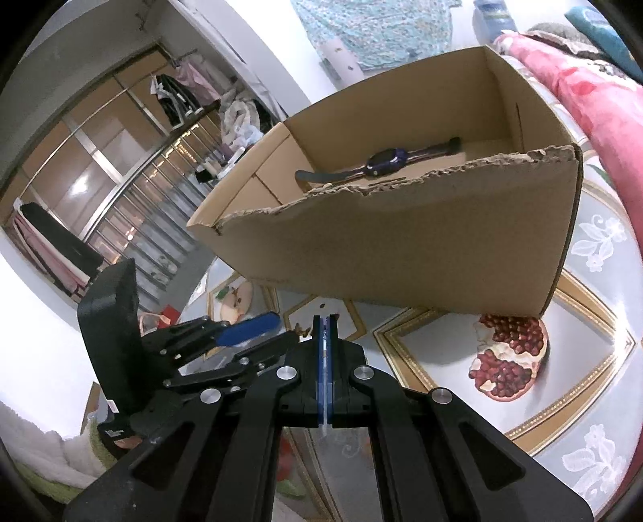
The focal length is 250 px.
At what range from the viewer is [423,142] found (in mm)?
251

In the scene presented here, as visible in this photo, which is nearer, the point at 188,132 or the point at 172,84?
the point at 172,84

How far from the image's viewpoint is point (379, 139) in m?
0.28

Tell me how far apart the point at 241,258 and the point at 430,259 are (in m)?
0.16

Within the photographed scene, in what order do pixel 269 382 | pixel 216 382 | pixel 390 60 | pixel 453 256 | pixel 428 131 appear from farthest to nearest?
pixel 390 60 > pixel 428 131 > pixel 216 382 > pixel 453 256 > pixel 269 382

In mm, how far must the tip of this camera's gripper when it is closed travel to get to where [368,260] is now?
44

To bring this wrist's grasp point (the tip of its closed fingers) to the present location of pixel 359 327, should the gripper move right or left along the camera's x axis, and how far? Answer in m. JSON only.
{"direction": "right", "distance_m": 0.023}

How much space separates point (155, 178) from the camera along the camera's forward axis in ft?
6.55

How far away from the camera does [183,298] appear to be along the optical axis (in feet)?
5.83

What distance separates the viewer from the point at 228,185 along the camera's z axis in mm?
250

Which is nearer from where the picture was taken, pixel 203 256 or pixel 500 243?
pixel 500 243

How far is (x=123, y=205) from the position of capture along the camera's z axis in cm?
176.1

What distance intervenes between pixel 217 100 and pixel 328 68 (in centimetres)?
118.9

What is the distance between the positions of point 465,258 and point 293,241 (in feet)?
0.31

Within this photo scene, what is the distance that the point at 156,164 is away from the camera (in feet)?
6.47

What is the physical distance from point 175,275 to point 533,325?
9.009ft

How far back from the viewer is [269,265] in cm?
19.8

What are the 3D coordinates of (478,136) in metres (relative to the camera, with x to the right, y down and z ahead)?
(0.167, -0.143, 0.209)

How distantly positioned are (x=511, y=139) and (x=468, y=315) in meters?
0.20

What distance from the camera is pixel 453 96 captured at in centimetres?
18.7

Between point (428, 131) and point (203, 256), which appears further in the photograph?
point (203, 256)

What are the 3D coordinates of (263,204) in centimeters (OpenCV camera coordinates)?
(-7.8, -7.4, 28.7)

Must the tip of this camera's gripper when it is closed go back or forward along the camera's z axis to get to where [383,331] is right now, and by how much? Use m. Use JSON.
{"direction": "forward", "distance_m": 0.038}

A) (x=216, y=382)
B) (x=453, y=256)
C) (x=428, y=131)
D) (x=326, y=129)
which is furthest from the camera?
(x=326, y=129)

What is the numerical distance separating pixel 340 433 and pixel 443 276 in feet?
0.39

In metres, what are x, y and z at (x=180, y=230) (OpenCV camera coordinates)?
(-1.559, -0.368, 2.280)

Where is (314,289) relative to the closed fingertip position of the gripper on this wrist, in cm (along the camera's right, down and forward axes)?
(-1.1, -1.7, 7.5)
